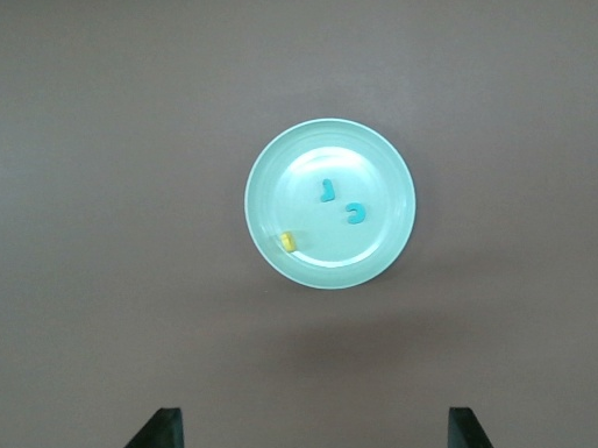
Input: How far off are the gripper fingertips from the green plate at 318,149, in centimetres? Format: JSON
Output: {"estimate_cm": 40.8}
